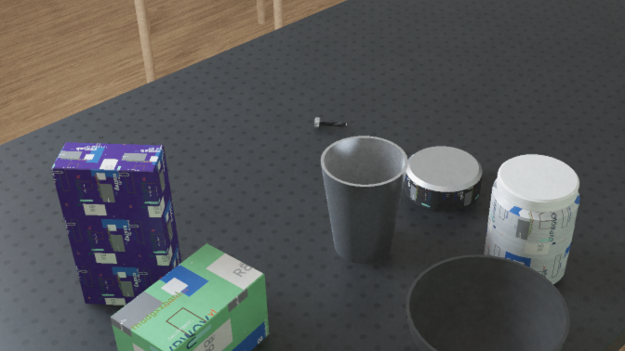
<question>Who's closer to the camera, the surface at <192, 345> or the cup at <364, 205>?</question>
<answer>surface at <192, 345></answer>
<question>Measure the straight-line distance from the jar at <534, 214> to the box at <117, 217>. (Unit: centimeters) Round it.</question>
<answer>38</answer>
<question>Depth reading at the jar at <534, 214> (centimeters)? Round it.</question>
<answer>78</answer>
